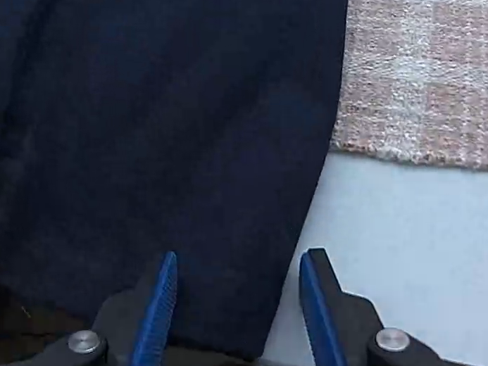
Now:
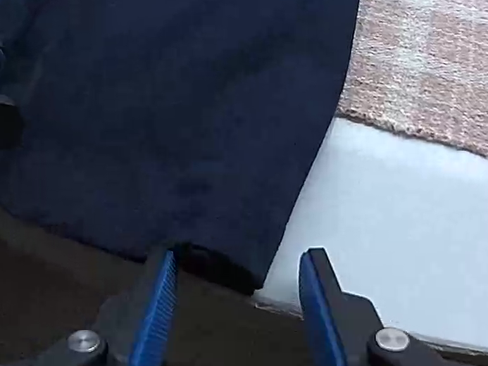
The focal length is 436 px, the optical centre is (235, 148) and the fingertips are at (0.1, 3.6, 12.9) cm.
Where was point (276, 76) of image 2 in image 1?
[264, 116]
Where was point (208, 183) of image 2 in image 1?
[204, 253]
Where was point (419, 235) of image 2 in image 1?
[433, 283]
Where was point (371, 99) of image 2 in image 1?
[370, 127]
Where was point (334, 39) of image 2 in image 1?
[323, 60]
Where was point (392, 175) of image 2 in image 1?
[401, 214]
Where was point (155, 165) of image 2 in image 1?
[152, 237]
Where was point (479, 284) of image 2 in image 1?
out of view
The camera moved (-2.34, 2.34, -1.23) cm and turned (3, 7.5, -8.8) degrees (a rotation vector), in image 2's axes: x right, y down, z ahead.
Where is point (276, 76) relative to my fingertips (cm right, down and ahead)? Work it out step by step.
Same point in image 1: (264, 116)
Lens distortion: small
Corrected for the turn = (264, 116) rotated by (-3, -7.5, 8.8) degrees = (210, 139)
Shift in x = 210 - 276 = -66 px
Pixels from centre = 210 - 235 = -25 px
Depth = (focal length * move right - pixels from centre * move ahead) / shift = (436 * (-2.34) - (-25) * (-1.23)) / (-66) = (-1020.24 - 30.75) / (-66) = -1050.99 / (-66) = 15.9 cm
Right of the camera = (x - centre x) * depth / focal length = (276 - 235) * 15.9 / 436 = 1.5 cm
Down from the camera = (y - centre y) * depth / focal length = (76 - 148) * 15.9 / 436 = -2.6 cm
Offset = (right, down, depth) - fingertips = (1.5, -2.6, 15.9) - (0.1, 3.6, 12.9) = (1.4, -6.2, 3.0) cm
Would closing now pinch that exact spot? no
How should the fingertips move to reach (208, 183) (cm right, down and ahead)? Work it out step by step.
Same point in image 1: (204, 253)
Lens distortion: small
Corrected for the turn = (204, 253) rotated by (-3, -7.5, 8.8) degrees = (127, 269)
Shift in y = 269 - 183 = 86 px
Pixels from centre = 269 - 148 = 121 px
Depth = (focal length * move down - pixels from centre * move ahead) / shift = (436 * 2.34 - 121 * (-1.23)) / 86 = (1020.24 - (-148.83)) / 86 = 1169.07 / 86 = 13.6 cm
Right of the camera = (x - centre x) * depth / focal length = (208 - 235) * 13.6 / 436 = -0.8 cm
Down from the camera = (y - centre y) * depth / focal length = (183 - 148) * 13.6 / 436 = 1.1 cm
Offset = (right, down, depth) - fingertips = (-0.8, 1.1, 13.6) - (0.1, 3.6, 12.9) = (-0.9, -2.5, 0.7) cm
Would closing now pinch that exact spot? no
